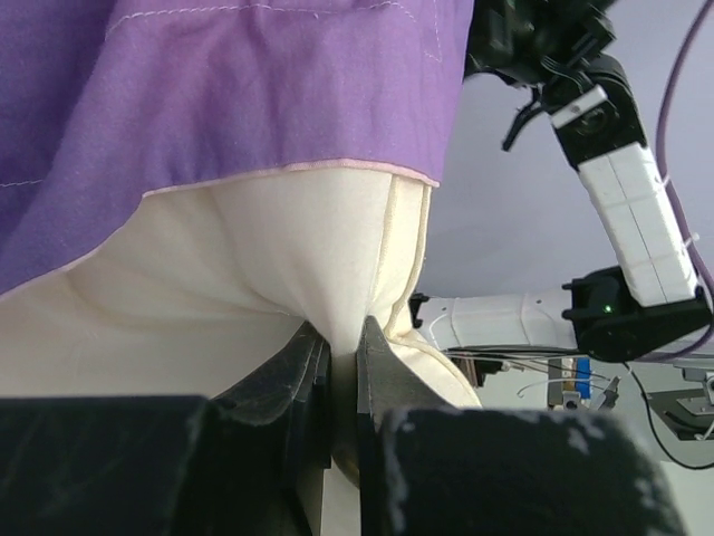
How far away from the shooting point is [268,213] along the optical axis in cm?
13.0

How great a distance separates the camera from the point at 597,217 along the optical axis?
726 mm

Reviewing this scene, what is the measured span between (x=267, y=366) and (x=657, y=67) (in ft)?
2.303

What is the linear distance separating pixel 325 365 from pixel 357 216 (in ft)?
0.152

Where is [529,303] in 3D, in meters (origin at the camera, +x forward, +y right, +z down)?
(0.521, 0.200, 0.037)

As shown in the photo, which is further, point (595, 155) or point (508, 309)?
point (508, 309)

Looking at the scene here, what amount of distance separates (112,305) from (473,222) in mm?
727

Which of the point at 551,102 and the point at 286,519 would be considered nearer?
the point at 286,519

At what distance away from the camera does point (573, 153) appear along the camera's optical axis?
0.358 meters

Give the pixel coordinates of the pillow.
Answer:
(222,268)

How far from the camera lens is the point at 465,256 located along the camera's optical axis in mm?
863

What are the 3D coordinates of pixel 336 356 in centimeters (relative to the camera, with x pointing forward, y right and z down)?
(10.7, -0.6, 2.1)

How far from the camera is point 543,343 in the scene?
20.14 inches

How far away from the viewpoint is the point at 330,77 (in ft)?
0.424

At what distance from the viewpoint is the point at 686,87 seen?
1.920 ft

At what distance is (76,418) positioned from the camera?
0.110ft

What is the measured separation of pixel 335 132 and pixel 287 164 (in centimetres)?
1.7

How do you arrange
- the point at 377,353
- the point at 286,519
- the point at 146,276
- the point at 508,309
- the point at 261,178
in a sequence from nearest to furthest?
the point at 286,519 < the point at 377,353 < the point at 261,178 < the point at 146,276 < the point at 508,309
